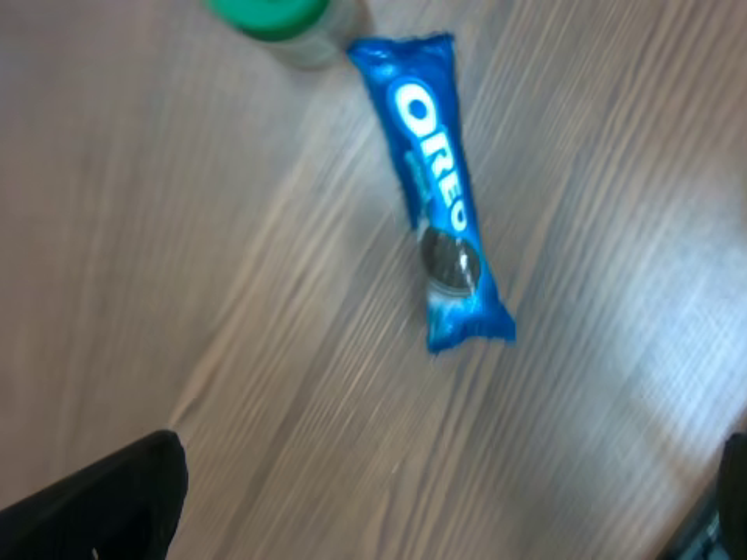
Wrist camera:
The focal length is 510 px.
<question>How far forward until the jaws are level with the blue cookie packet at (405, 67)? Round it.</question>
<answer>23 centimetres.</answer>
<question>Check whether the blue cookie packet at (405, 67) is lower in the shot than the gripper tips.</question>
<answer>Nope.</answer>
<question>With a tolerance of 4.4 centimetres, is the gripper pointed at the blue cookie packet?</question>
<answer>Nope.</answer>
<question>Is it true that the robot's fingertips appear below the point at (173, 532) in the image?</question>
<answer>Nope.</answer>
